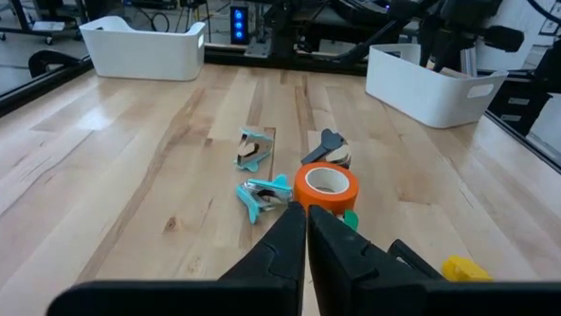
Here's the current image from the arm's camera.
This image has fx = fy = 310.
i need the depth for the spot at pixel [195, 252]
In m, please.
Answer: 0.22 m
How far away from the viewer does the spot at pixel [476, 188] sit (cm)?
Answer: 32 cm
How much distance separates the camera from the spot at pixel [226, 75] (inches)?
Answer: 23 in
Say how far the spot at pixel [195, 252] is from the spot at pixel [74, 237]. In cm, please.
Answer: 9 cm
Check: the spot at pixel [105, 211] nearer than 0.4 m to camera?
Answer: yes
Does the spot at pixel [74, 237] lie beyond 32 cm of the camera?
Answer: no
